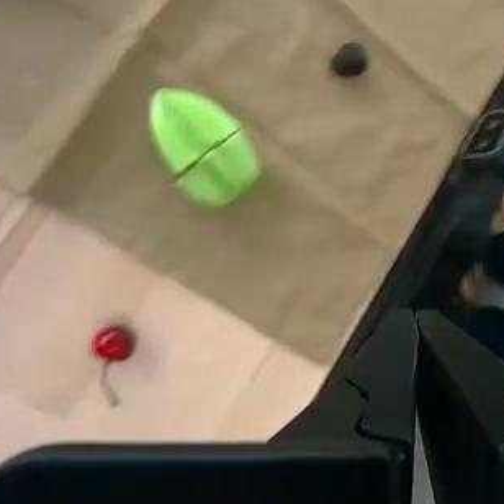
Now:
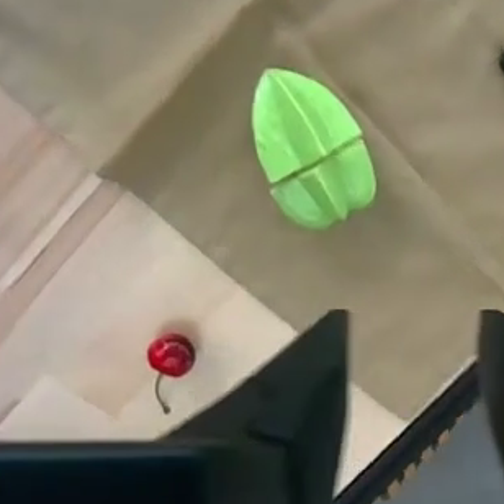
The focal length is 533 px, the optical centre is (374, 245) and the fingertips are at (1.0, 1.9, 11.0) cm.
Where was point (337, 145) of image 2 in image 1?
[224, 136]
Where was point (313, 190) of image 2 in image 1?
[210, 173]
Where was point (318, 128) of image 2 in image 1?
[205, 125]
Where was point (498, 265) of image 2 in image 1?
[368, 222]
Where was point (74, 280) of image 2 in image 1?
[12, 297]
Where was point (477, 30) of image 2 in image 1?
[308, 49]
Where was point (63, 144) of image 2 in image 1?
out of view
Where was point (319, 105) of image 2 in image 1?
[203, 110]
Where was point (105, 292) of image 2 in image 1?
[43, 302]
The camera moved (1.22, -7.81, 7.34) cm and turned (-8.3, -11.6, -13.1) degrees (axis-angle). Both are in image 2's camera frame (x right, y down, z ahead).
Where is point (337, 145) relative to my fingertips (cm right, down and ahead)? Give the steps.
Same point in image 1: (224, 136)
Lens distortion: small
Corrected for the turn = (224, 136) rotated by (8.3, 11.6, 13.1) degrees = (368, 38)
Shift in y = 38 - 145 = -107 px
Pixels from centre = 38 - 245 = -207 px
Depth = (focal length * move down - pixels from centre * move ahead) / shift = (533 * (-7.81) - (-207) * 7.34) / (-107) = (-4162.73 - (-1519.38)) / (-107) = -2643.35 / (-107) = 24.7 cm
Right of the camera = (x - centre x) * depth / focal length = (337 - 374) * 24.7 / 533 = -1.7 cm
Down from the camera = (y - centre y) * depth / focal length = (145 - 245) * 24.7 / 533 = -4.6 cm
Offset = (right, down, depth) - fingertips = (-1.7, -4.6, 24.7) - (1.0, 1.9, 11.0) = (-2.7, -6.5, 13.7) cm
Is that point where the fingertips would close? no
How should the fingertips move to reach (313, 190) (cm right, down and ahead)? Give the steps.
Same point in image 1: (210, 173)
Lens distortion: small
Corrected for the turn = (210, 173) rotated by (8.3, 11.6, 13.1) degrees = (347, 73)
Shift in y = 73 - 190 = -117 px
Pixels from centre = 73 - 245 = -172 px
Depth = (focal length * move down - pixels from centre * move ahead) / shift = (533 * (-7.81) - (-172) * 7.34) / (-117) = (-4162.73 - (-1262.48)) / (-117) = -2900.25 / (-117) = 24.8 cm
Right of the camera = (x - centre x) * depth / focal length = (313 - 374) * 24.8 / 533 = -2.8 cm
Down from the camera = (y - centre y) * depth / focal length = (190 - 245) * 24.8 / 533 = -2.6 cm
Offset = (right, down, depth) - fingertips = (-2.8, -2.6, 24.8) - (1.0, 1.9, 11.0) = (-3.8, -4.5, 13.8) cm
Is that point where the fingertips would close? no
